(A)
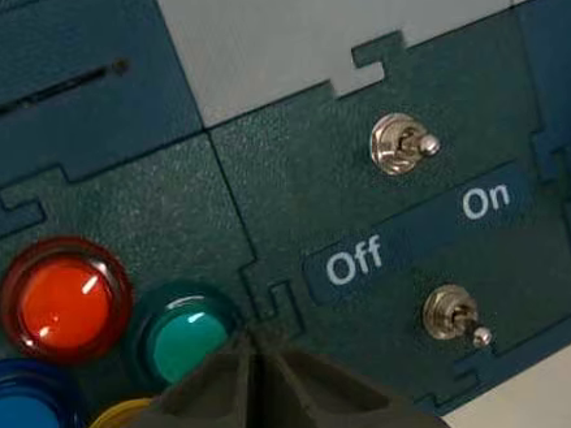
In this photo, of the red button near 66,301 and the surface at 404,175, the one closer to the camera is the red button near 66,301.
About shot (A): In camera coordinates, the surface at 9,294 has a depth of 12.6 cm.
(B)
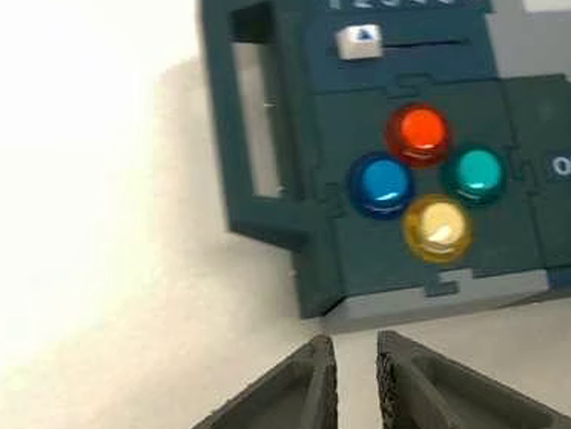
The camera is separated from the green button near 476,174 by 31.3 cm.
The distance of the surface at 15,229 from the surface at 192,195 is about 9.8 cm.
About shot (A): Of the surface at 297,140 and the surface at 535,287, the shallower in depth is the surface at 297,140.
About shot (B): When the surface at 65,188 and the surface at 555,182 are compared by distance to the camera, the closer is the surface at 555,182.
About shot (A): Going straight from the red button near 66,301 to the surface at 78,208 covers 2.3 cm.
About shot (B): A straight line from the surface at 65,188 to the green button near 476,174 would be 22.5 cm long.
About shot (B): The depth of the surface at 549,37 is 35.0 cm.
